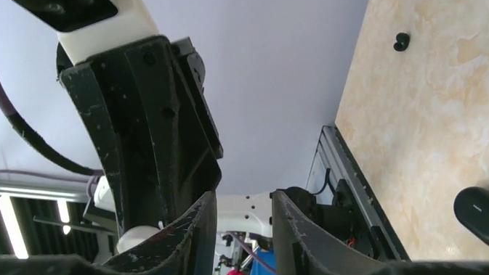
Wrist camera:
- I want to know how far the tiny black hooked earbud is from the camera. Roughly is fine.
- The camera sees the tiny black hooked earbud at a depth of 446 mm.
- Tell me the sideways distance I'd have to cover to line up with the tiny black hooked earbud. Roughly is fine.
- The left-right offset of the tiny black hooked earbud with respect to the end effector is 220 mm to the right.
